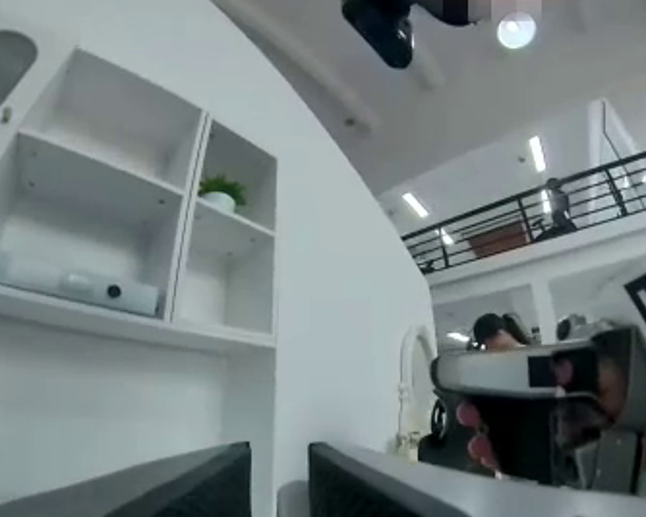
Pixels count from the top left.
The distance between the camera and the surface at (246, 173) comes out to 1.02m.
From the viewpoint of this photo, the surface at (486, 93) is 4.58m away.
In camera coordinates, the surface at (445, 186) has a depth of 5.66m.
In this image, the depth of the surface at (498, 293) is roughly 4.13m.
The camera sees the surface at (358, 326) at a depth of 1.58m.
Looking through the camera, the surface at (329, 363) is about 1.29m away.
